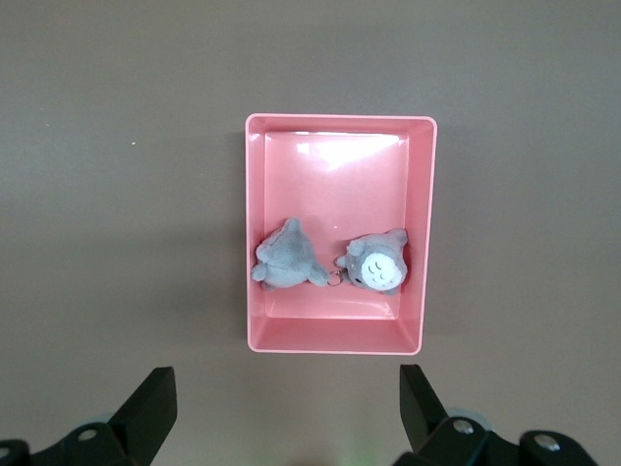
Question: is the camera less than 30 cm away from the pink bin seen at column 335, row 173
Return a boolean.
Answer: false

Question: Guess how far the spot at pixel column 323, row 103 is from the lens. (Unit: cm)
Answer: 56.2 cm

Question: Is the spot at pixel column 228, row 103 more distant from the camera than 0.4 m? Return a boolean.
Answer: true

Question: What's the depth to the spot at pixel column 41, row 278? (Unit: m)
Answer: 0.623 m

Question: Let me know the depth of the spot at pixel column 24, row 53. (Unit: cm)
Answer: 56.1 cm

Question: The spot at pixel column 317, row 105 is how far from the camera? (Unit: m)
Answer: 0.563 m

